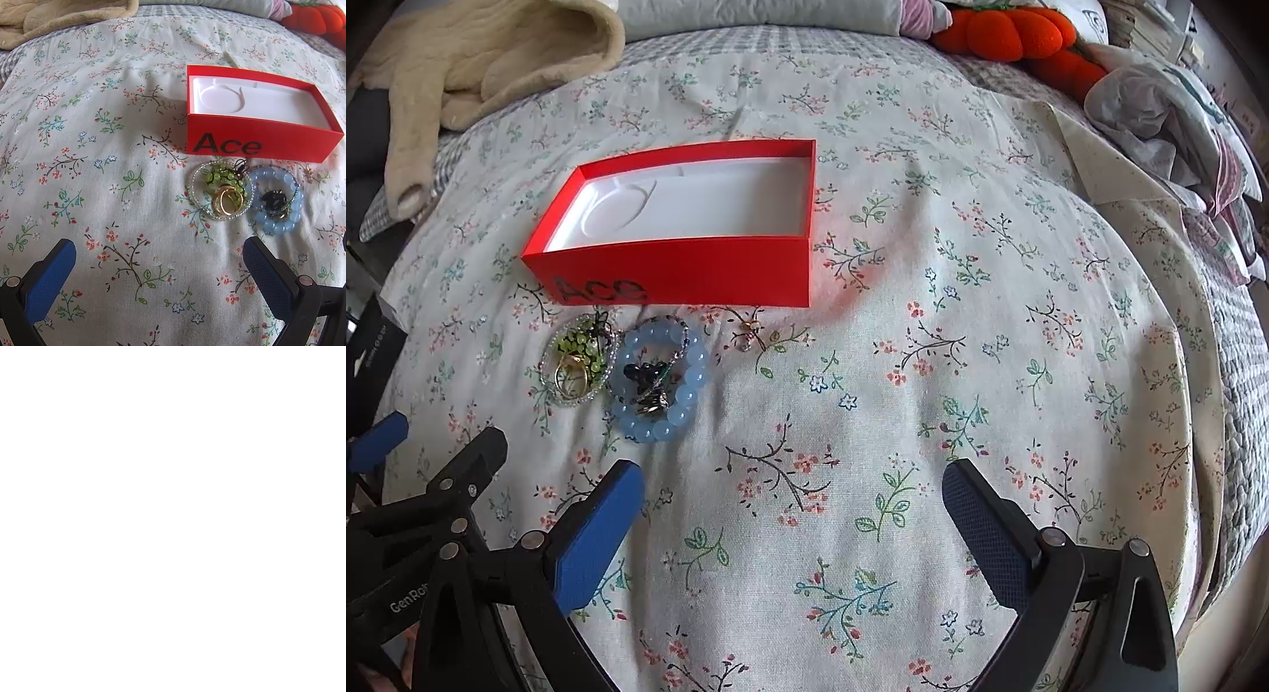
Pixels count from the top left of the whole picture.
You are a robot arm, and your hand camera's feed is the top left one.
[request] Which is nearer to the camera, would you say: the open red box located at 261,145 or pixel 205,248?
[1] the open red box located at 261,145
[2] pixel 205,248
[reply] 2
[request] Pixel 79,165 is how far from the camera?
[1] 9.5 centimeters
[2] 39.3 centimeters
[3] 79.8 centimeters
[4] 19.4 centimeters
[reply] 4
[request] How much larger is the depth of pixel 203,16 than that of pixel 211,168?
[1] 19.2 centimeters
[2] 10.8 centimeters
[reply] 1
